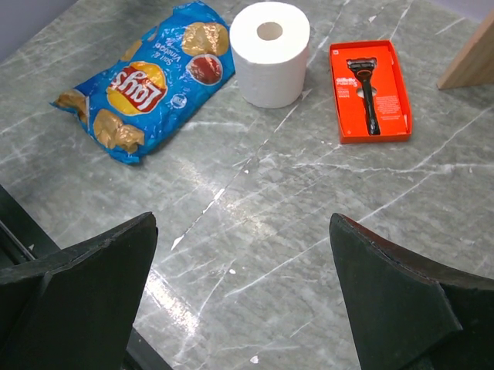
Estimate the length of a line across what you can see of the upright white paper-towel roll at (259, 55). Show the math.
True size ≈ 10.2 cm
Edge pixels: (232, 55), (308, 55)
Size in pixels = 308 - 232 = 76 px
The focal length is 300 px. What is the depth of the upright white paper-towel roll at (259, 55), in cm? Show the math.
Depth = focal length × true size / size in pixels = 300 × 10.2 / 76 = 40.3 cm
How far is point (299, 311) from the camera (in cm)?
37.5
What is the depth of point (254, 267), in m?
0.398
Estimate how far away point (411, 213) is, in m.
0.405
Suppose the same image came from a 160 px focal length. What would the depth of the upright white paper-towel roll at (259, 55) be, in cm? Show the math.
Depth = focal length × true size / size in pixels = 160 × 10.2 / 76 = 21.5 cm
